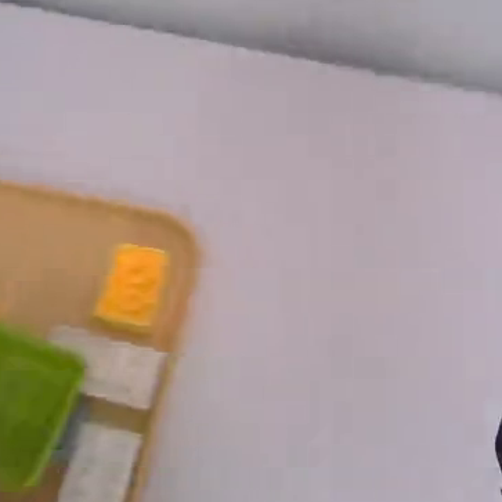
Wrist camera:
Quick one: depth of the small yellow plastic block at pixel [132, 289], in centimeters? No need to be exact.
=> I'd say 31 centimeters.
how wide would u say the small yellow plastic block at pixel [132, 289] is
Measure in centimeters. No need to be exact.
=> My estimate is 3 centimeters.
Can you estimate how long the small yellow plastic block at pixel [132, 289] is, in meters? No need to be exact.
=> I'd guess 0.05 meters.
